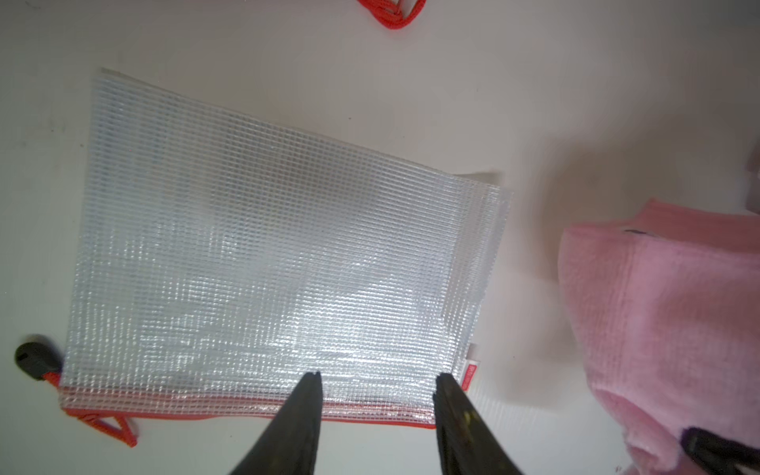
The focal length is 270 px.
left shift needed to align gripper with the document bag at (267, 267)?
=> Yep
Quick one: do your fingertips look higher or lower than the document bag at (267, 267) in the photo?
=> Lower
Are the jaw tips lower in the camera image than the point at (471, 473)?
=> Nope
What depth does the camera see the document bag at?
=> 16.5cm
